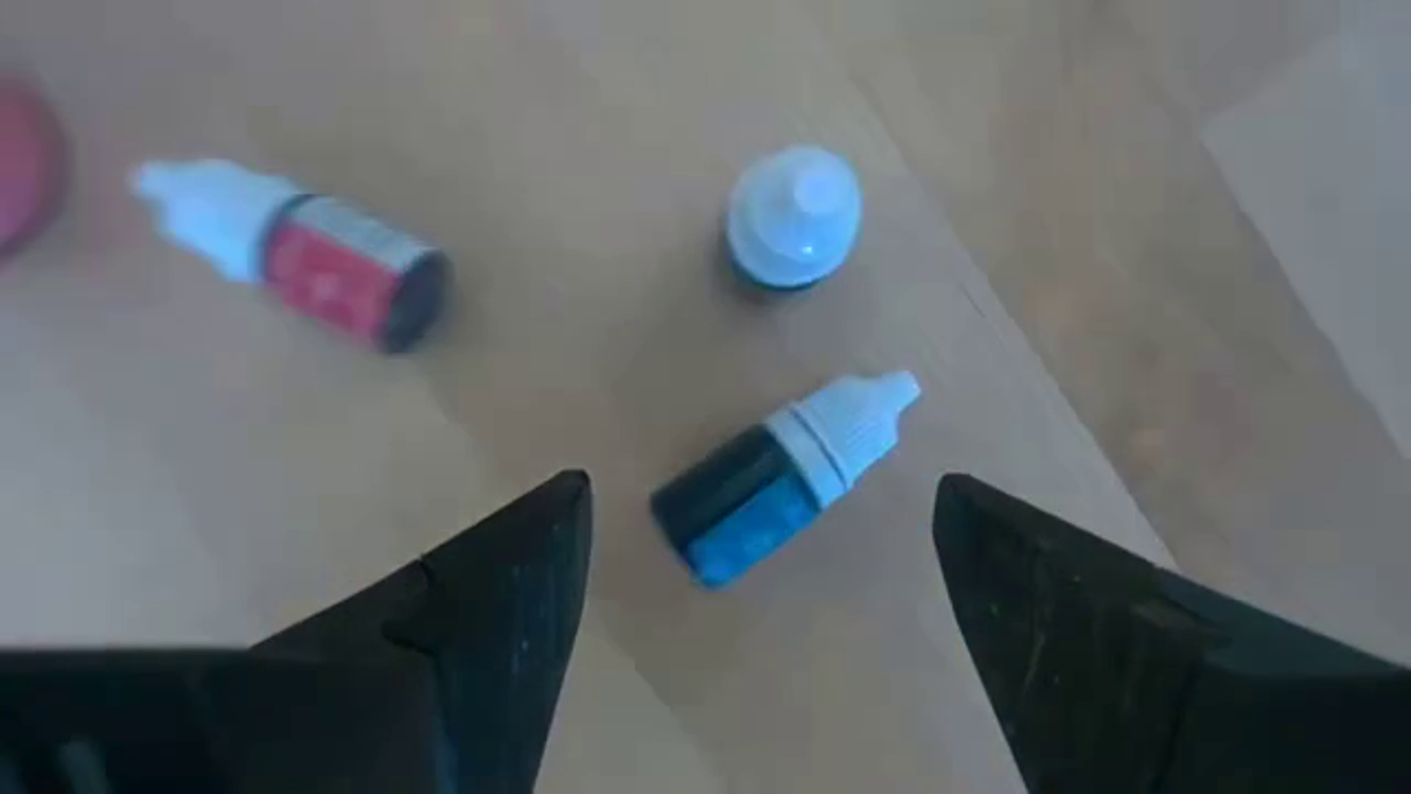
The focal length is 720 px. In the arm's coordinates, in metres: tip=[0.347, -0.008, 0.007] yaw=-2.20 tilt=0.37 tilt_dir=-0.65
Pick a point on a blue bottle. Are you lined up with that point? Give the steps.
Blue bottle: at (777, 473)
Spot straight below the gripper: (770, 511)
Error right in the picture ≈ 0.000 m
Error up in the picture ≈ 0.006 m
Picture right, in the arm's axes = (cos(yaw), sin(yaw)) = (cos(-2.20), sin(-2.20)) = (-0.589, -0.808)
Picture up, in the arm's axes = (-sin(yaw), cos(yaw)) = (0.808, -0.589)
Move = error right * picture right + error up * picture up = 0.000 * (-0.589, -0.808) + 0.006 * (0.808, -0.589) = (0.005, -0.004) m
New position = tip + move = (0.347, -0.008) + (0.005, -0.004) = (0.352, -0.012) m
Distance to move = sqrt(0.005^2 + (-0.004)^2) = 0.006 m
Lined up (within 0.02 m)? 0.006 < 0.02, so yes
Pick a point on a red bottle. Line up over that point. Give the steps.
Red bottle: at (298, 232)
Spot straight below the gripper: (770, 511)
Error right in the picture ≈ -0.074 m
Error up in the picture ≈ 0.044 m
Picture right, in the arm's axes = (cos(yaw), sin(yaw)) = (cos(-2.20), sin(-2.20)) = (-0.589, -0.808)
Picture up, in the arm's axes = (-sin(yaw), cos(yaw)) = (0.808, -0.589)
Move = error right * picture right + error up * picture up = -0.074 * (-0.589, -0.808) + 0.044 * (0.808, -0.589) = (0.079, 0.034) m
New position = tip + move = (0.347, -0.008) + (0.079, 0.034) = (0.426, 0.026) m
Distance to move = sqrt(0.079^2 + 0.034^2) = 0.086 m
Lined up before the move (within 0.02 m)? 0.086 >= 0.02, so no
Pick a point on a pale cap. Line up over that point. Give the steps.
Pale cap: at (788, 217)
Spot straight below the gripper: (770, 511)
Error right in the picture ≈ 0.001 m
Error up in the picture ≈ 0.046 m
Picture right, in the arm's axes = (cos(yaw), sin(yaw)) = (cos(-2.20), sin(-2.20)) = (-0.589, -0.808)
Picture up, in the arm's axes = (-sin(yaw), cos(yaw)) = (0.808, -0.589)
Move = error right * picture right + error up * picture up = 0.001 * (-0.589, -0.808) + 0.046 * (0.808, -0.589) = (0.037, -0.028) m
New position = tip + move = (0.347, -0.008) + (0.037, -0.028) = (0.384, -0.036) m
Distance to move = sqrt(0.037^2 + (-0.028)^2) = 0.046 m
Lined up before the move (within 0.02 m)? 0.046 >= 0.02, so no
